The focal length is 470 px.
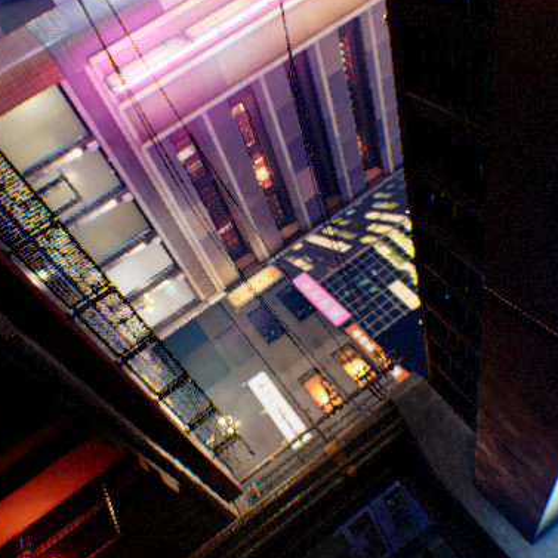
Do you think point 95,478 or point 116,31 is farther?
point 116,31

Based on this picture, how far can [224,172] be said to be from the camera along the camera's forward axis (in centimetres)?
2291

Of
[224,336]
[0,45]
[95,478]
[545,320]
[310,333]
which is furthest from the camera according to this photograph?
[224,336]

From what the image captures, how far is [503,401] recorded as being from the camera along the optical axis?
1073cm

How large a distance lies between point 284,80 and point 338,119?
4.26 metres

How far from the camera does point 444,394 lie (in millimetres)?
18226

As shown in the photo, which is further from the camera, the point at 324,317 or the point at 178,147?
the point at 324,317

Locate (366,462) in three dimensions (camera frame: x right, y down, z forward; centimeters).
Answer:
(313, 677, 1818)

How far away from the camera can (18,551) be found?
1251cm

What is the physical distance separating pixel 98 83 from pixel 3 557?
1594 cm

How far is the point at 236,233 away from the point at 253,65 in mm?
9791

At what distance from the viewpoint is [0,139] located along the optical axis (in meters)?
23.3

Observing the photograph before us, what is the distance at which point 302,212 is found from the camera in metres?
27.4

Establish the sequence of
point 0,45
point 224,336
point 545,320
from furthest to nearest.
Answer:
point 224,336, point 0,45, point 545,320

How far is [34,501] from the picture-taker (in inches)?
458

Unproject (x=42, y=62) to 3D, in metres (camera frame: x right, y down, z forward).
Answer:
(-8.68, -7.90, 16.30)

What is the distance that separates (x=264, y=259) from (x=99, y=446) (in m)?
17.3

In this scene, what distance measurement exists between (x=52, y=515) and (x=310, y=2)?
2165cm

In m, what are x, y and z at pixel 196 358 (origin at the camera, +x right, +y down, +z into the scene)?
(-7.79, 7.24, 43.12)

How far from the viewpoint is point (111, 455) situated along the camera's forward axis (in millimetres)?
12268

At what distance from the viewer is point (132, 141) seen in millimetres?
19535

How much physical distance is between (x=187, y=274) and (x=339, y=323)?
1442 cm

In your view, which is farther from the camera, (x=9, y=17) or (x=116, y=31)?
(x=9, y=17)
